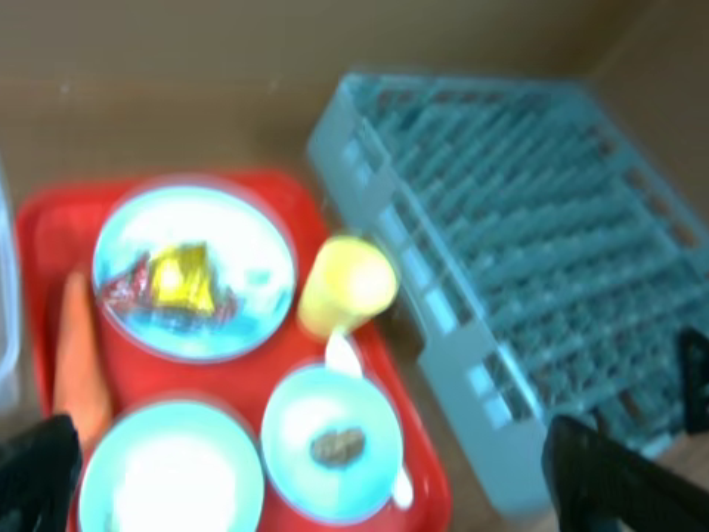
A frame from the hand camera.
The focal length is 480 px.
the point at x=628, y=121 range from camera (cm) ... 94.7
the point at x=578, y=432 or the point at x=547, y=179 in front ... point at x=578, y=432
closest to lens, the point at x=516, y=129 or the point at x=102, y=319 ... point at x=102, y=319
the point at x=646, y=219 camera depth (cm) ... 74.1
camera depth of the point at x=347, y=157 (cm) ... 55.3
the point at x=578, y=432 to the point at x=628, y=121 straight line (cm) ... 102.9
